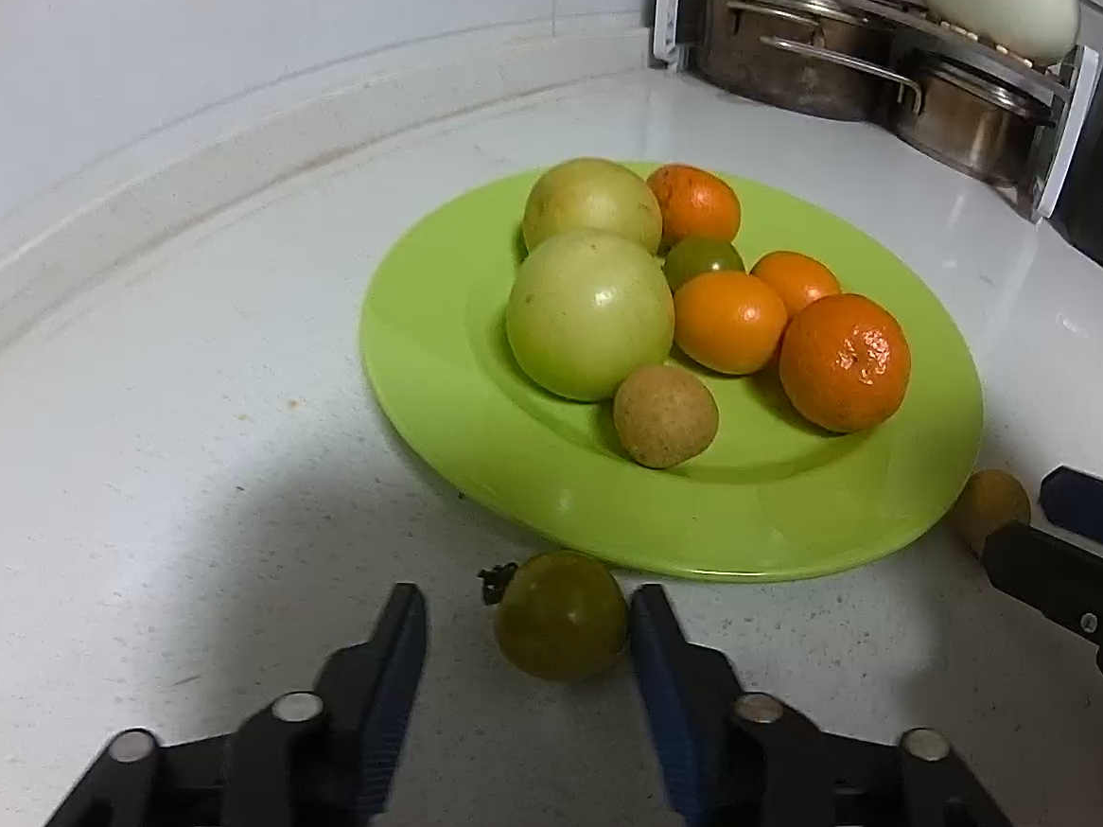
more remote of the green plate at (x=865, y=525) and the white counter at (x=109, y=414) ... the white counter
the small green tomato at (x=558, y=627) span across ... 0.027 m
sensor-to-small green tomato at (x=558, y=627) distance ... 0.108 m
